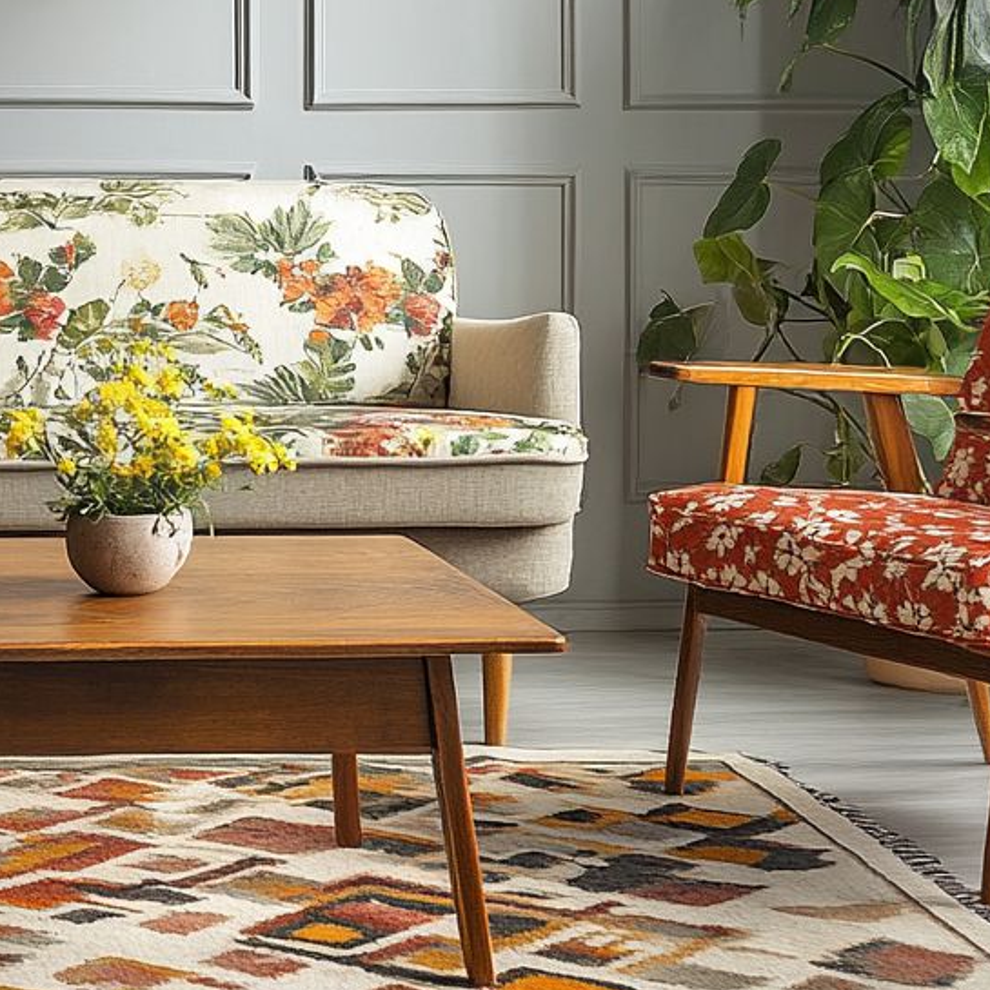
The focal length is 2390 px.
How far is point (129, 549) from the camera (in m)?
2.615
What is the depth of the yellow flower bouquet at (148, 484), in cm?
263.1
